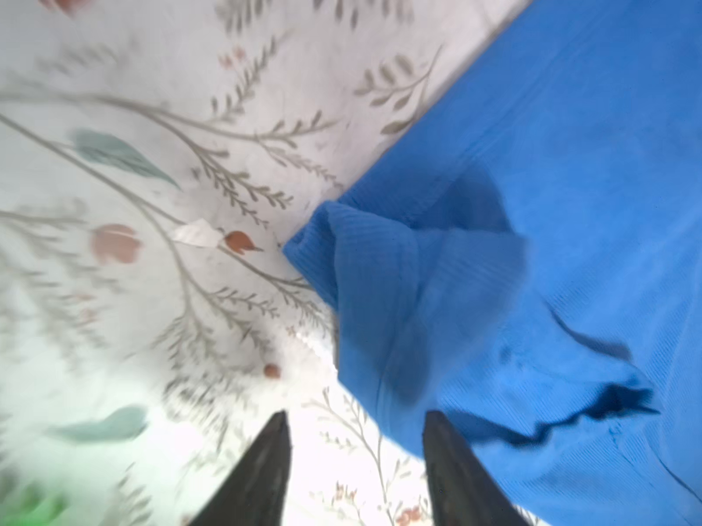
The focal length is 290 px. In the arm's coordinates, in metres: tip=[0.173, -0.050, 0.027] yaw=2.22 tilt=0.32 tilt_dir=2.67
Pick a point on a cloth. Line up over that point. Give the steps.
Cloth: pixel (556, 265)
Where the gripper would land: (343, 381)
Gap right in the picture ≈ 0.090 m
Gap up in the picture ≈ 0.037 m
Picture right, in the arm's axes = (cos(yaw), sin(yaw)) = (cos(2.22), sin(2.22)) = (-0.605, 0.797)
Picture up, in the arm's axes = (-sin(yaw), cos(yaw)) = (-0.797, -0.605)
Move = gap right × picture right + gap up × picture up = 0.090 × (-0.605, 0.797) + 0.037 × (-0.797, -0.605) = (-0.084, 0.049) m
Target = tip + move = (0.173, -0.050) + (-0.084, 0.049) = (0.089, -0.001) m
Length of the move = √((-0.084)² + 0.049²) = 0.097 m
Lined up before moving (within 0.02 m)? 0.097 ≥ 0.02, so no
